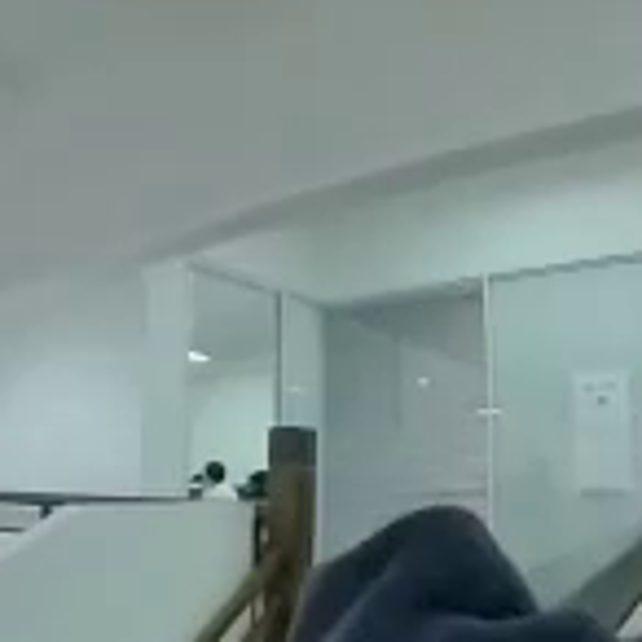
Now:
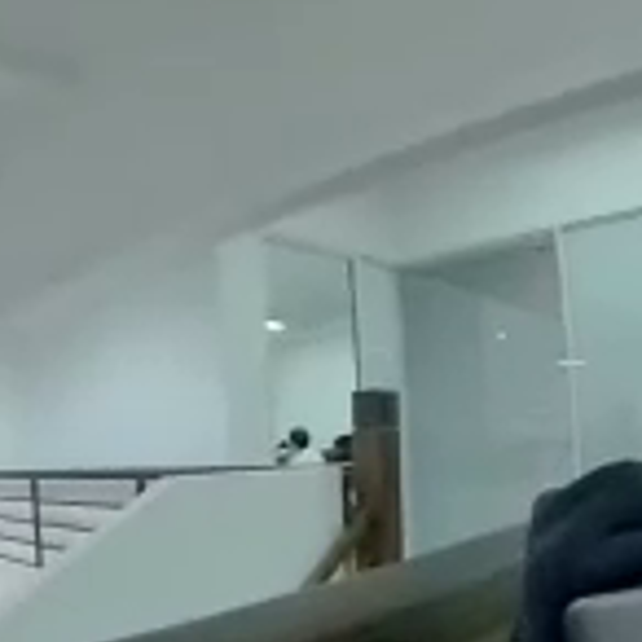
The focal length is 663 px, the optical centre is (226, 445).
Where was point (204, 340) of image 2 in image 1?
[122, 365]
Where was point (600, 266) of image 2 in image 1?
[524, 317]
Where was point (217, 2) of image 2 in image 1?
[165, 22]
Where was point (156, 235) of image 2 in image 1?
[80, 253]
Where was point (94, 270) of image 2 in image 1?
[15, 284]
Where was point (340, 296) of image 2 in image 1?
[265, 331]
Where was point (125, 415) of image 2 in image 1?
[36, 437]
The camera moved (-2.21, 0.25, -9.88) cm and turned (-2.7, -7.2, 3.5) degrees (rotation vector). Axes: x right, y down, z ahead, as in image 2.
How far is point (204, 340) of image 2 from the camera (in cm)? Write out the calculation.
Same point in image 1: (122, 365)
Lens distortion: small
Without the rotation = (122, 365) rotated by (2.7, 7.2, -3.5) degrees = (200, 338)
Shift in x = 200 - 204 = -4 px, too small to triangulate
Depth by eye ≈ 368.5 cm
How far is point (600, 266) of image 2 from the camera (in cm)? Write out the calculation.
Same point in image 1: (524, 317)
Lens distortion: too large to triangulate
Depth by eye ≈ 356.3 cm
